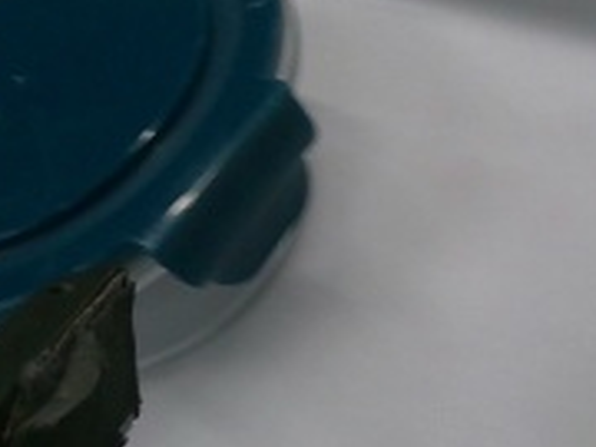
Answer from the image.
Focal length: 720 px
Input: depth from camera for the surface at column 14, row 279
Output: Around 161 millimeters.
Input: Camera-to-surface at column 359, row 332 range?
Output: It's 199 millimeters away.
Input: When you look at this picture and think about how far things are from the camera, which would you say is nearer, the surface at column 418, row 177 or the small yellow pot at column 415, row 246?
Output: The camera can't see the small yellow pot from here.
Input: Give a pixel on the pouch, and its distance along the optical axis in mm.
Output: I can't see the pouch here.
